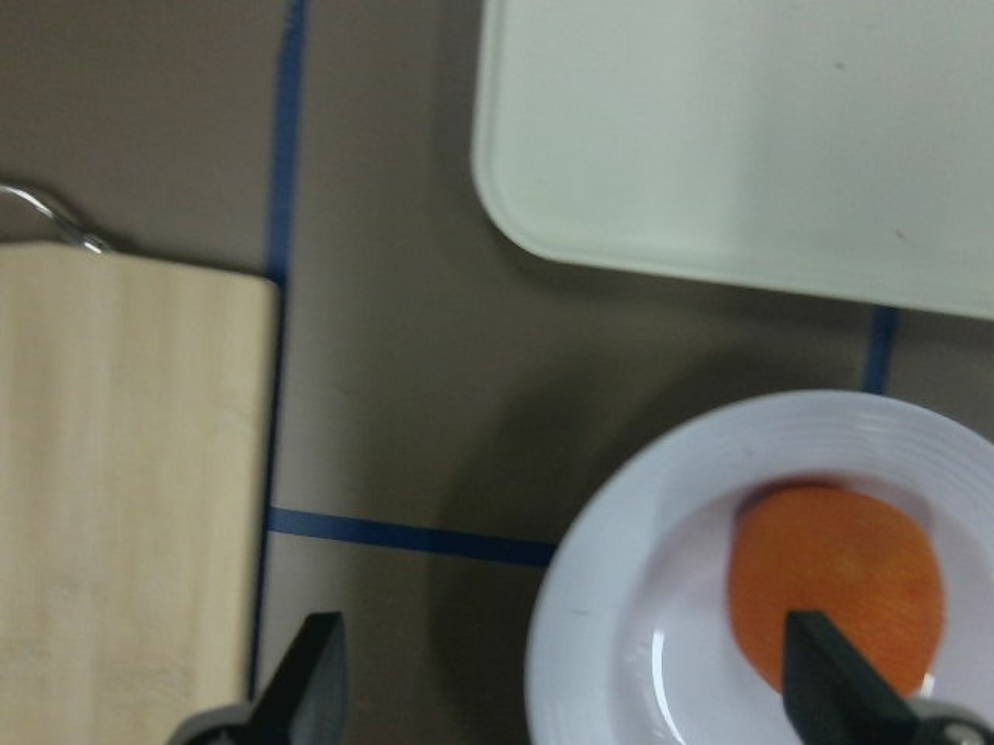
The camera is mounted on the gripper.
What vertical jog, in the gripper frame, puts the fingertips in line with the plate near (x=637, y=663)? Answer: Down 72 millimeters
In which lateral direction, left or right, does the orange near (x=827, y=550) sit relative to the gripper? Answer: Right
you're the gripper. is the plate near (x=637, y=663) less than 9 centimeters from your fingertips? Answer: No
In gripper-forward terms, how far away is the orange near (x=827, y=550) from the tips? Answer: 98 millimeters
